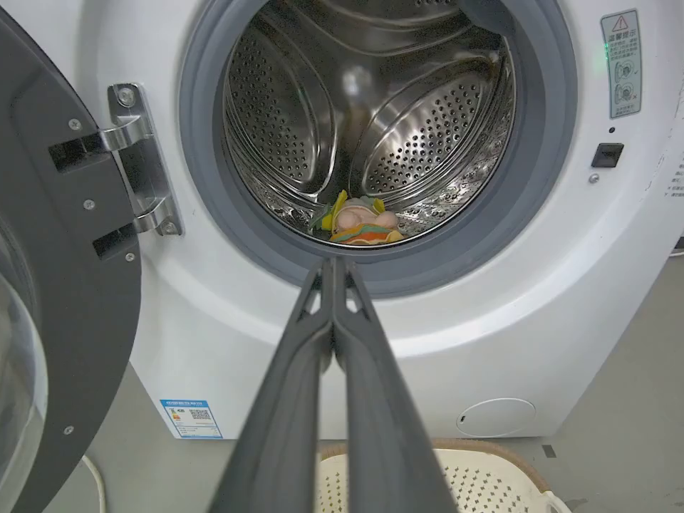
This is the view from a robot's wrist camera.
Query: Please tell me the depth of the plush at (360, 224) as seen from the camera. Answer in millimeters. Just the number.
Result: 537
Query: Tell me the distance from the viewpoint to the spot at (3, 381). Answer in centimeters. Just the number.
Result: 22.1
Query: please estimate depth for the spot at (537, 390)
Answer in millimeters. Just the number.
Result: 473
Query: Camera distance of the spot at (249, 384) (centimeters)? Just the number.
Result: 46.6
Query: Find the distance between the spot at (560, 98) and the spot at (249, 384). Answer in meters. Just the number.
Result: 0.465
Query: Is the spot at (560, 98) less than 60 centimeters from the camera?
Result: Yes.
